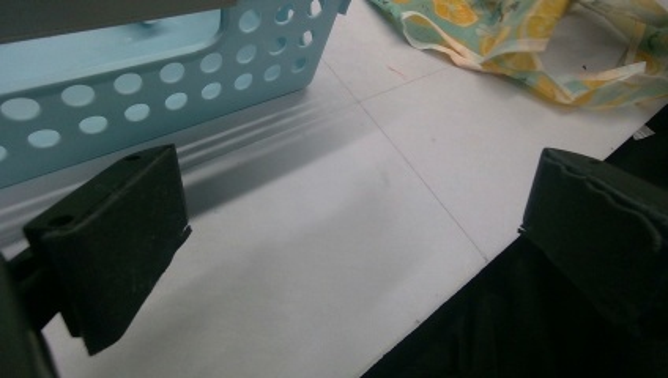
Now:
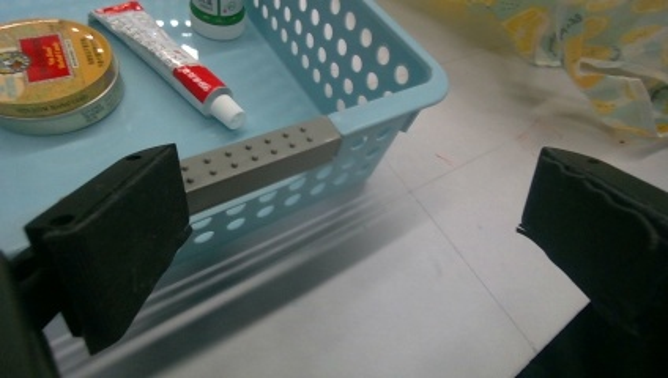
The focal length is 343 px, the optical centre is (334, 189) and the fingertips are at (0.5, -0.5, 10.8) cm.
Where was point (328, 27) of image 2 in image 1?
out of view
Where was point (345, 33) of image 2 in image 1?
out of view
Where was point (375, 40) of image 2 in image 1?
out of view
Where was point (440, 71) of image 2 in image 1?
out of view
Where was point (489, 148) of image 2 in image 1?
[446, 64]
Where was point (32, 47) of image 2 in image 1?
out of view
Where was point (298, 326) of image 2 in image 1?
[220, 235]
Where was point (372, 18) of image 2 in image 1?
out of view
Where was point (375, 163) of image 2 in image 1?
[314, 60]
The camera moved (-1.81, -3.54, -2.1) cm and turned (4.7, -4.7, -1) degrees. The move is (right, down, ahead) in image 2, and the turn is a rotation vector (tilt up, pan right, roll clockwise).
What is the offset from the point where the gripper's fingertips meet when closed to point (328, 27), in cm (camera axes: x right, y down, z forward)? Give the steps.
Match in image 1: out of view, so can't triangulate
Depth by eye ≈ 19.9 cm
Right of the camera = (x - centre x) · depth / focal length = (328 - 334) · 19.9 / 343 = -0.3 cm
Down from the camera = (y - centre y) · depth / focal length = (27 - 189) · 19.9 / 343 = -9.4 cm
From the fingertips = (right, down, depth) - fingertips = (-0.3, -9.4, 19.9) - (0.5, -0.5, 10.8) = (-0.8, -8.9, 9.1) cm
Between the fingers? no
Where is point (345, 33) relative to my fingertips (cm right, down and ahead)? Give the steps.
Match in image 1: out of view, so can't triangulate
Depth by eye ≈ 18.9 cm
Right of the camera = (x - centre x) · depth / focal length = (345 - 334) · 18.9 / 343 = 0.6 cm
Down from the camera = (y - centre y) · depth / focal length = (33 - 189) · 18.9 / 343 = -8.6 cm
From the fingertips = (right, down, depth) - fingertips = (0.6, -8.6, 18.9) - (0.5, -0.5, 10.8) = (0.1, -8.1, 8.1) cm
Between the fingers? no
